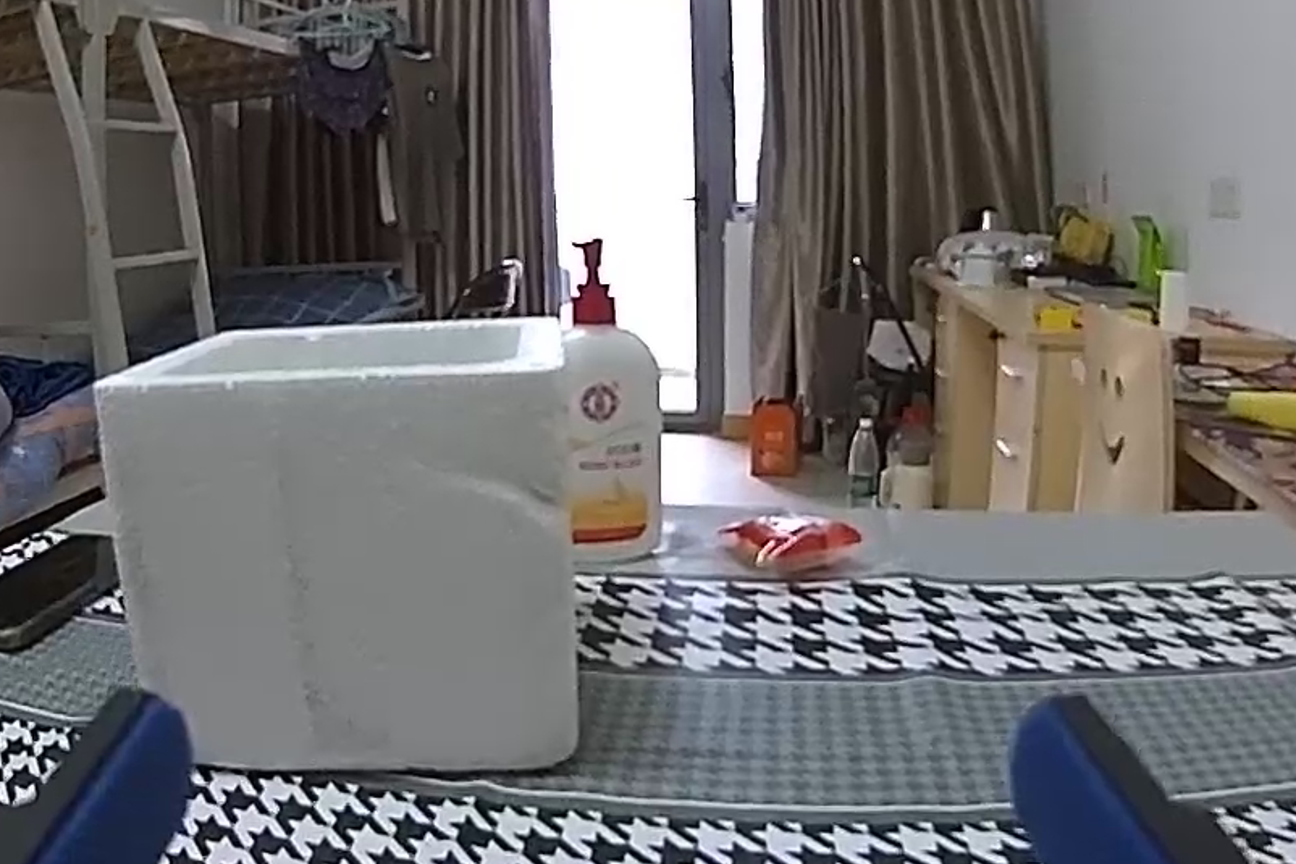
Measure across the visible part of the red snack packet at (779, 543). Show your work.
Real span ≈ 8.3 cm
Edges: (726, 543), (860, 543)
Span in the image = 860 − 726 = 134 px
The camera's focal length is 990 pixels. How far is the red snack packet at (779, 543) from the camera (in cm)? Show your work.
Depth = focal length × real span ÷ span in the image = 990 × 8.3 ÷ 134 = 61.3 cm
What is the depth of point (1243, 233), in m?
1.817
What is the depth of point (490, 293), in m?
3.099
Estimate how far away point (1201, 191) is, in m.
2.034
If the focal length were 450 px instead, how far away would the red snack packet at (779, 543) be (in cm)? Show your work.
Depth = focal length × real span ÷ span in the image = 450 × 8.3 ÷ 134 = 27.9 cm
